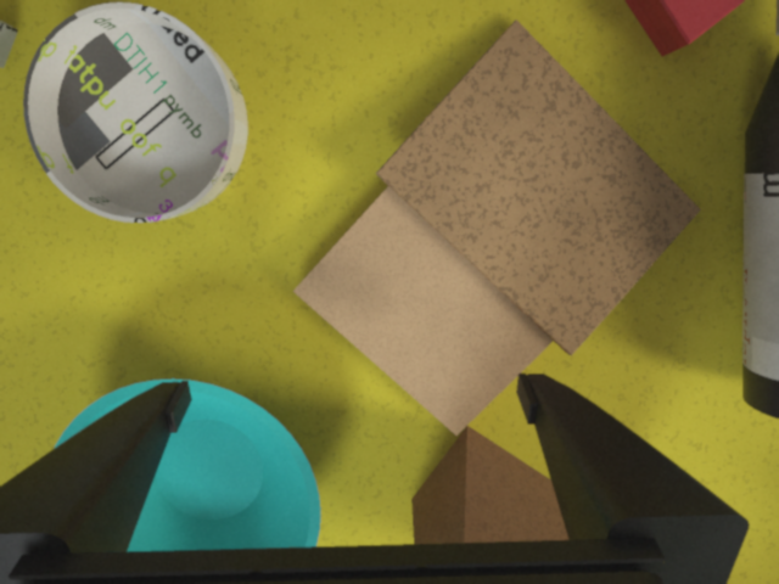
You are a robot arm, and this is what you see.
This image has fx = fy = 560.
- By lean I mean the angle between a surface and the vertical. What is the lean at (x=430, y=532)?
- 0°
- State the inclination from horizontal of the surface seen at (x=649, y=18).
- 90°
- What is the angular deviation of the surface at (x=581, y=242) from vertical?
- 80°
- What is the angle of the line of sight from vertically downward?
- 11°
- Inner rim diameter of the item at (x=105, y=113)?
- 7 cm
